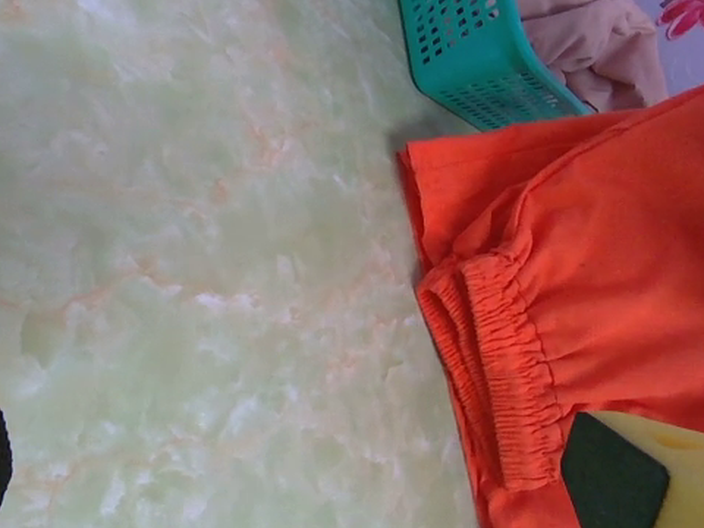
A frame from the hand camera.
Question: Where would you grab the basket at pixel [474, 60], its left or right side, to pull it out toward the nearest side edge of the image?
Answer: right

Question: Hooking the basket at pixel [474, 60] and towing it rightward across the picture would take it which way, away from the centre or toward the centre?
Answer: away from the centre

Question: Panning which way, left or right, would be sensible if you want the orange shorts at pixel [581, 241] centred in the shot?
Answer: right

